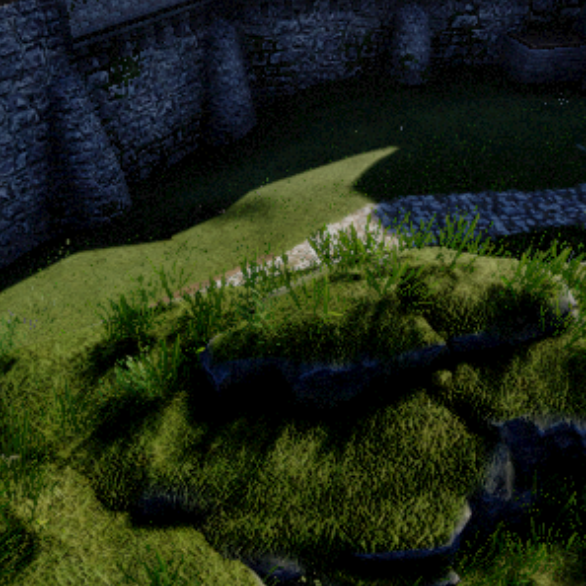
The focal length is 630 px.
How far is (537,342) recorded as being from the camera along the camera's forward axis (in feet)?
23.6

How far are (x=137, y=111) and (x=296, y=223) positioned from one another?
360 inches

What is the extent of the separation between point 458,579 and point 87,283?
1573 centimetres

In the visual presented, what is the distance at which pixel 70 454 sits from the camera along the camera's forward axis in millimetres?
6467

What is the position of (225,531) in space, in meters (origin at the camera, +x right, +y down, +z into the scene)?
(-0.64, 2.22, 5.74)

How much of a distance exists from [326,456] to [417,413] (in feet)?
3.49

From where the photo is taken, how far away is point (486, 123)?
83.5ft

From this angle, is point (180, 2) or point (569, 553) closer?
point (569, 553)

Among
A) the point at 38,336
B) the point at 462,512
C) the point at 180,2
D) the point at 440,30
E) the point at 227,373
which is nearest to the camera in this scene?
the point at 462,512

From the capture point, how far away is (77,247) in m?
21.8

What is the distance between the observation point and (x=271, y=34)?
91.2ft

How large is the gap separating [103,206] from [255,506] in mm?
18637

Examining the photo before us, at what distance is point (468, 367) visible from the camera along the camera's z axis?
268 inches

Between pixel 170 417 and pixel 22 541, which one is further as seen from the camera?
pixel 170 417

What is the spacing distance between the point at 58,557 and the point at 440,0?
28.8 metres

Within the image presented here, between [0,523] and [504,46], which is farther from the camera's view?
[504,46]

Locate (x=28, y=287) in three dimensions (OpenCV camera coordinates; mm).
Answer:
(-8424, -166, 19349)

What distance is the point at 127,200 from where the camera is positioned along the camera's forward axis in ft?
76.7

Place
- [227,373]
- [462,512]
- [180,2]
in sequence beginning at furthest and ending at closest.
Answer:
[180,2] > [227,373] > [462,512]

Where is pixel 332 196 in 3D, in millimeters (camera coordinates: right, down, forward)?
(1188, -3113, 20936)

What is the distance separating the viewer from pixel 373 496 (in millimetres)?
6064

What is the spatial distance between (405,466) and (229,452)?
5.66ft

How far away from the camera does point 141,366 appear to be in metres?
7.16
